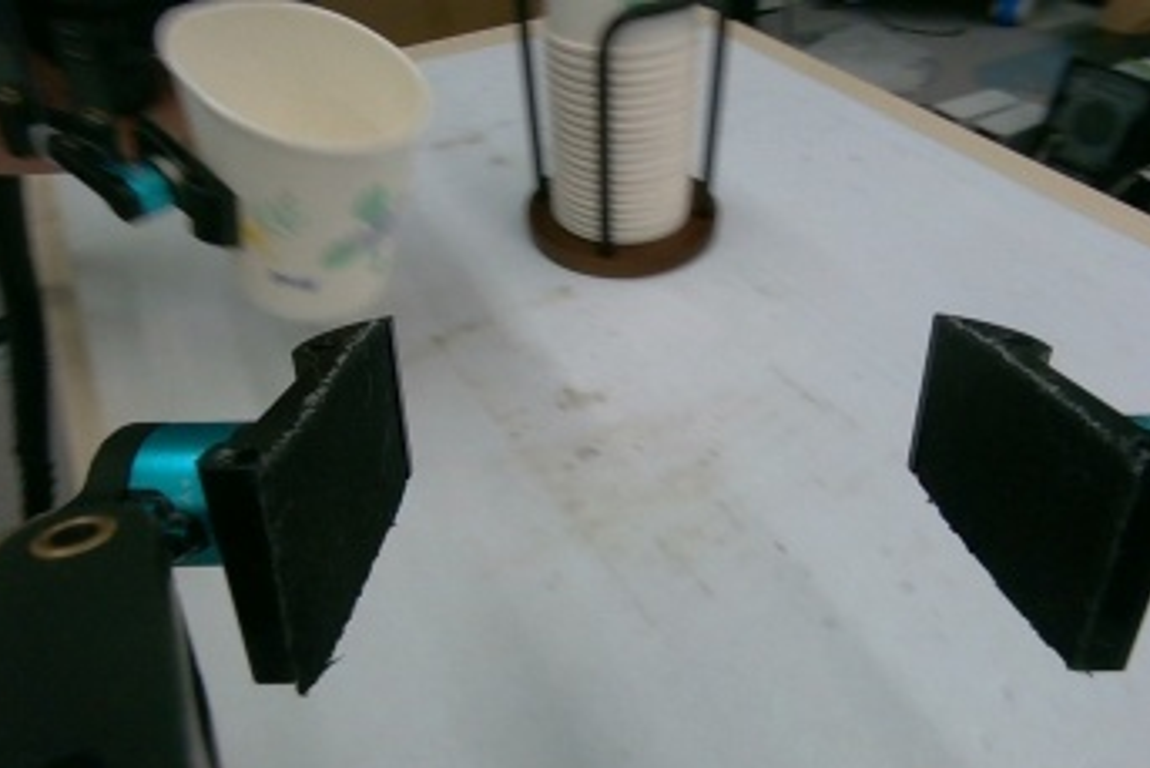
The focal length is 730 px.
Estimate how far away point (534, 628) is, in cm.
24.1
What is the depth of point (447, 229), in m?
0.406
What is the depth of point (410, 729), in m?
0.218
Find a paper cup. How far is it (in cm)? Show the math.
Location: (303, 95)
Edges: (222, 178), (427, 104)
Size in the image = √((427 − 222)² + (178 − 104)²) = 218 px
Actual size ≈ 6.8 cm
Distance = focal length × actual size ÷ size in the image = 730 × 6.8 ÷ 218 = 22.8 cm
